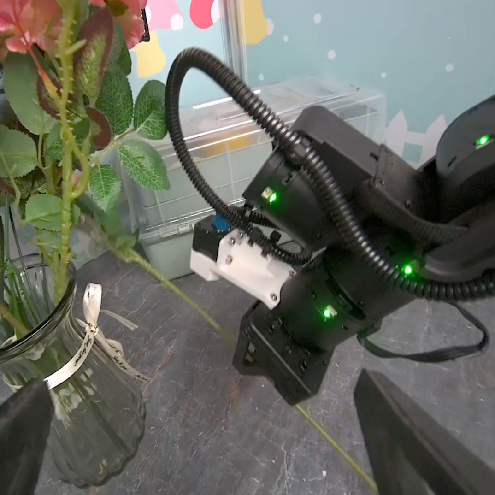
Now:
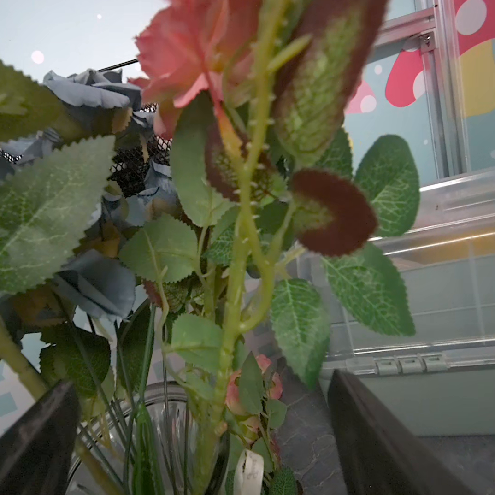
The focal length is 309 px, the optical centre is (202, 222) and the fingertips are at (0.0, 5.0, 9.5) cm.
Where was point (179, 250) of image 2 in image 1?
[21, 153]
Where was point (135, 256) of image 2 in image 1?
out of view
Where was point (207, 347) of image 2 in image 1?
[53, 214]
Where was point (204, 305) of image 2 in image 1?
[46, 189]
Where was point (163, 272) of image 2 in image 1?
[12, 169]
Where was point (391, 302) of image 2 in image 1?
[158, 174]
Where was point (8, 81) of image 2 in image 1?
out of view
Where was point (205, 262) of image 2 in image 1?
[44, 159]
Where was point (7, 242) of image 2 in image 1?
out of view
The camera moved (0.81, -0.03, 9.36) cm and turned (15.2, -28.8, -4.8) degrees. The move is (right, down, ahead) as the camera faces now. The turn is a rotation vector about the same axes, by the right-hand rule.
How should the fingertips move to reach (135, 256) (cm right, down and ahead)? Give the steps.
Same point in image 1: out of view, so can't triangulate
Estimated depth: about 14.2 cm
Right of the camera: about -3.0 cm
Down from the camera: about 1.4 cm
From the fingertips = (right, down, depth) - fingertips = (-3.0, 1.4, 14.2) - (0.0, 5.0, 9.5) = (-3.0, -3.6, 4.7) cm
Is that point where the fingertips would close? no
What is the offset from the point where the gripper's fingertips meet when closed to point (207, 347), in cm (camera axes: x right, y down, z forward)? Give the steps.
Same point in image 1: (53, 214)
Lens distortion: small, but non-square pixels can throw off triangulation
Estimated depth: about 13.1 cm
Right of the camera: about 0.2 cm
Down from the camera: about 4.9 cm
From the fingertips = (right, down, depth) - fingertips = (0.2, 4.9, 13.1) - (0.0, 5.0, 9.5) = (0.2, -0.1, 3.6) cm
Is that point where the fingertips would close? no
